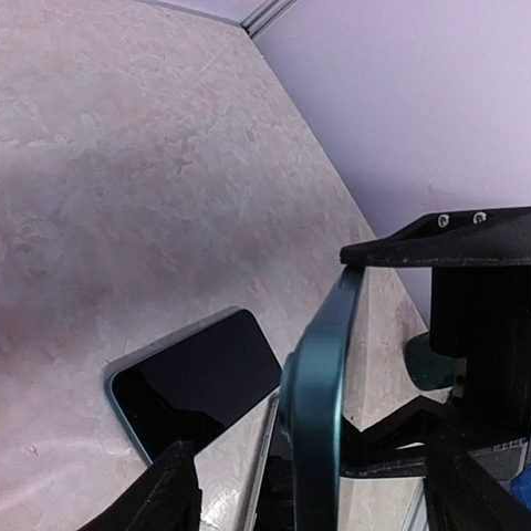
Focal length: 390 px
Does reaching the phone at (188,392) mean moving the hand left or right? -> left
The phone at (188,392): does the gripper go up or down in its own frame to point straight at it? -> down
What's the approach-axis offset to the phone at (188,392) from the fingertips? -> 0.120m
